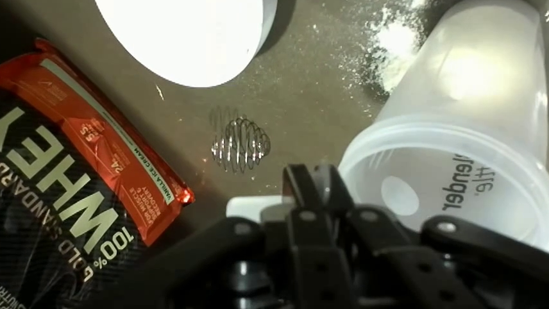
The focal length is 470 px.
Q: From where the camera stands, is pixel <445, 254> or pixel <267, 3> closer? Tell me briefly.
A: Pixel <445, 254> sits closer.
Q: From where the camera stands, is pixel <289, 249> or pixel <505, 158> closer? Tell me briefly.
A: Pixel <289, 249> sits closer.
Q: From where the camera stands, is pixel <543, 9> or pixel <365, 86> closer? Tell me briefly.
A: Pixel <543, 9> sits closer.
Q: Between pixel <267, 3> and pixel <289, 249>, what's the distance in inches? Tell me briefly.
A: Estimated: 10.2 in.
